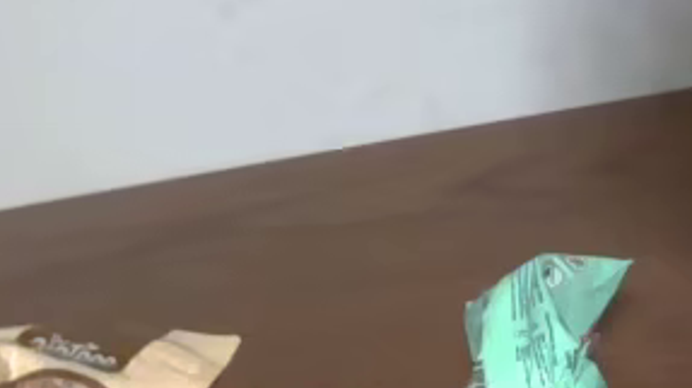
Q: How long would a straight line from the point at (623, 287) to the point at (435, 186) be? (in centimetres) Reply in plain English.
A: Measured point to point, the point at (623, 287) and the point at (435, 186) are 18.1 centimeters apart.
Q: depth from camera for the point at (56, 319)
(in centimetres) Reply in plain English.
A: The distance between the camera and the point at (56, 319) comes out to 51.2 centimeters.
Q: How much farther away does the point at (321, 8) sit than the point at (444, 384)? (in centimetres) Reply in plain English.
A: The depth gap between the point at (444, 384) and the farther point at (321, 8) is 23.2 centimeters.
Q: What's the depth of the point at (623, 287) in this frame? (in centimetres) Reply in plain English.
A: The depth of the point at (623, 287) is 39.6 centimeters.
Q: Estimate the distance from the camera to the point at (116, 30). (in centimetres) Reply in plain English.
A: The z-distance from the camera to the point at (116, 30) is 62.3 centimeters.
